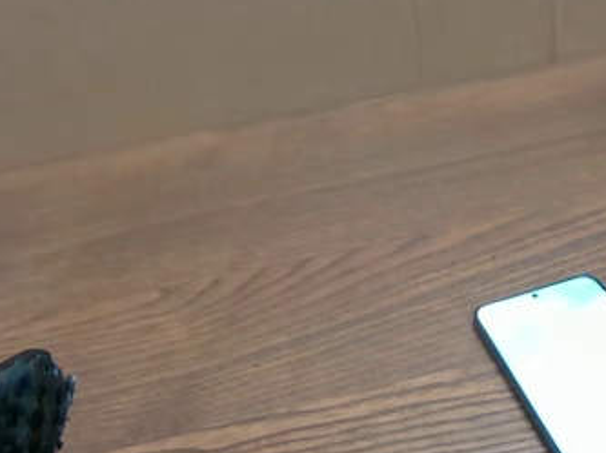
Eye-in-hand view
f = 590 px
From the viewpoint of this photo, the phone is 12 inches away.
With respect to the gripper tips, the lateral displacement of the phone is 4 inches right.
